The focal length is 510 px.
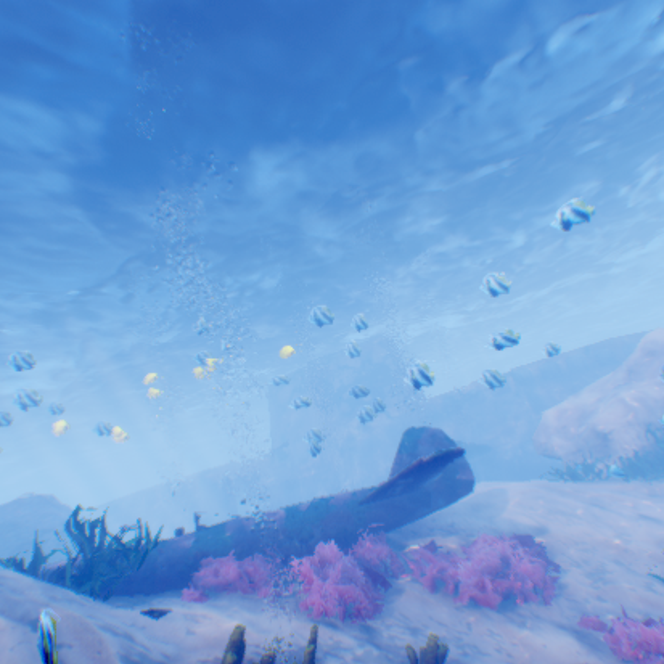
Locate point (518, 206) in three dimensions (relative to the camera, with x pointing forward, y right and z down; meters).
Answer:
(22.76, 8.11, -5.42)

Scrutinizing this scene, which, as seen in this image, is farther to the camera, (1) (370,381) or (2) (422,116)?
(1) (370,381)

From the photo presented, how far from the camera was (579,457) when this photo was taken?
1805 centimetres

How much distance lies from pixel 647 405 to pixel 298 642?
1561 cm

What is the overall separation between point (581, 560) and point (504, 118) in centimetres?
1250

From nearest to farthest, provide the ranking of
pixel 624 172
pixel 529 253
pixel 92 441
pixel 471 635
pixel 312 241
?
pixel 471 635 → pixel 312 241 → pixel 624 172 → pixel 529 253 → pixel 92 441

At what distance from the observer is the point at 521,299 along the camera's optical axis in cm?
4015

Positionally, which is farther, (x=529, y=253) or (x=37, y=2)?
(x=529, y=253)

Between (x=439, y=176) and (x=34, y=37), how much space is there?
12773 millimetres

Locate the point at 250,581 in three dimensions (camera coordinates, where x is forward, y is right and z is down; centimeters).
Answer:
(868, -142, 430)

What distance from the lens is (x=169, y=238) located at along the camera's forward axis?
58.1ft

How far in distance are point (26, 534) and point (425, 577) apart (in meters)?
16.3

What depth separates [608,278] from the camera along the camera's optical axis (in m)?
40.8

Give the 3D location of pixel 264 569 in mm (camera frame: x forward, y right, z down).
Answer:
(8878, -1191, 4198)

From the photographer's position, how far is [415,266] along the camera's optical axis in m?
26.7

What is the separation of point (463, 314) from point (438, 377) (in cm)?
3491

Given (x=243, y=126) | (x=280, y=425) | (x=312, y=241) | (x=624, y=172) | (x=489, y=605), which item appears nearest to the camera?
(x=489, y=605)

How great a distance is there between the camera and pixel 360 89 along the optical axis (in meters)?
13.2

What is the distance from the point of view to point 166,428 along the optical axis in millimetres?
56557

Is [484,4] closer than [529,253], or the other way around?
[484,4]

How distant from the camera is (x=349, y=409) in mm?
31003

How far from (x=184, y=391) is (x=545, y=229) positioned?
94.4ft

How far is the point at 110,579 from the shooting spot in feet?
25.6
